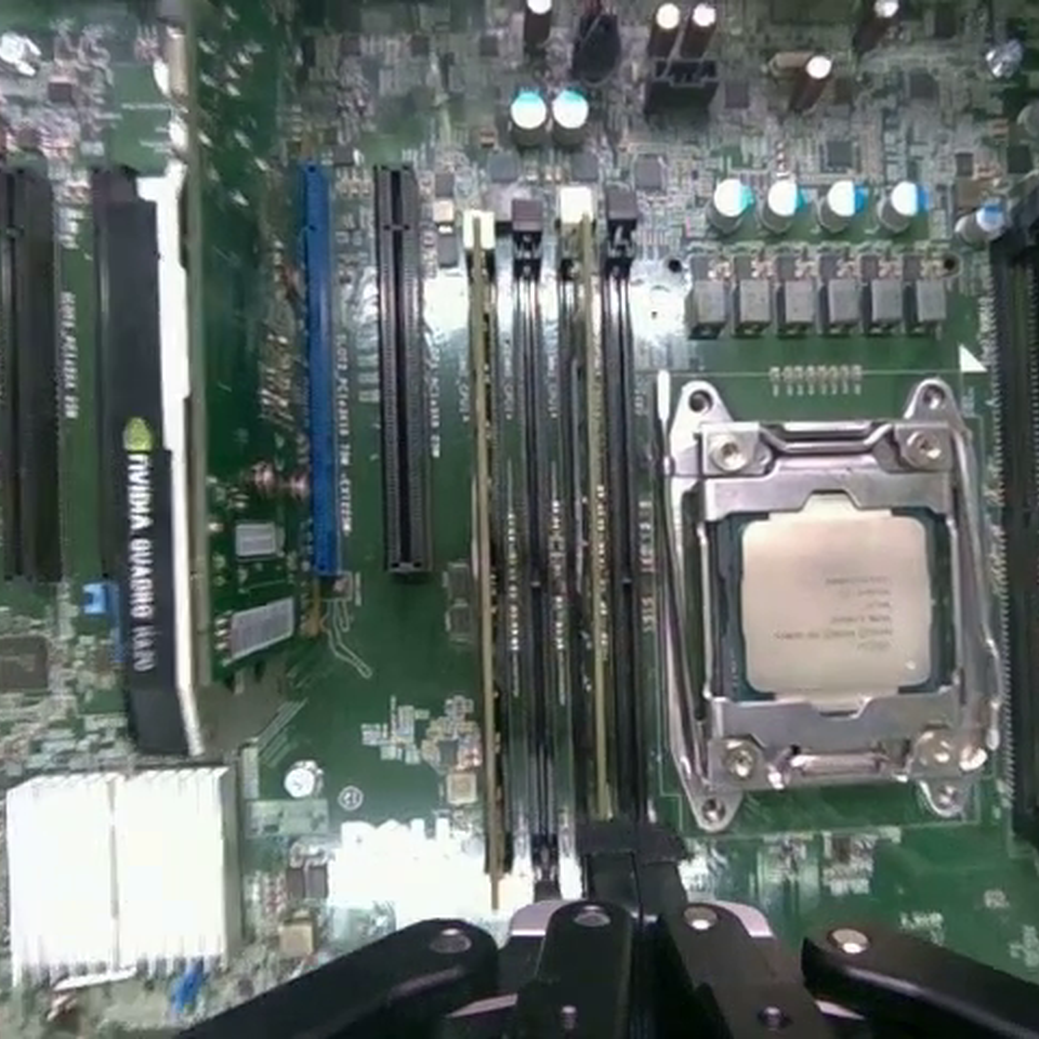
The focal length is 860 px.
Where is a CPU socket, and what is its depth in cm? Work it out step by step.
Pixel: (825, 607)
Edges: (662, 602), (986, 588)
Size in pixels = sqrt((986 - 662)**2 + (602 - 588)**2) = 324 px
Actual size ~ 7.6 cm
Depth = focal length * actual size / size in pixels = 860 * 7.6 / 324 = 20.2 cm
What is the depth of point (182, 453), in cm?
12.4
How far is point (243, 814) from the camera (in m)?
0.192
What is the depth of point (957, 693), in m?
0.197
